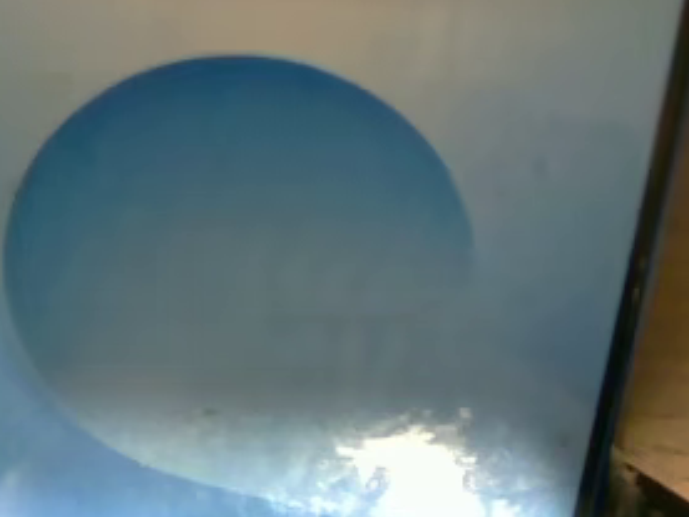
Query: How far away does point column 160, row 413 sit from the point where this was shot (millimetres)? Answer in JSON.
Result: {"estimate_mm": 77}
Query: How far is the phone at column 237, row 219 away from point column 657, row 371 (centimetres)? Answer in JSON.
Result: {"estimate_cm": 5.2}
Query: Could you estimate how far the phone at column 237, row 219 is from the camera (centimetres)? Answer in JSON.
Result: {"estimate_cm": 7.0}
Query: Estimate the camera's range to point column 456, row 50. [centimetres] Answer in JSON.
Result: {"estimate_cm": 6.6}
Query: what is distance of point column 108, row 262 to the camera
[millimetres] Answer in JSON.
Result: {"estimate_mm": 71}
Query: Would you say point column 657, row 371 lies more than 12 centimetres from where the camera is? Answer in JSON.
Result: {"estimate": false}
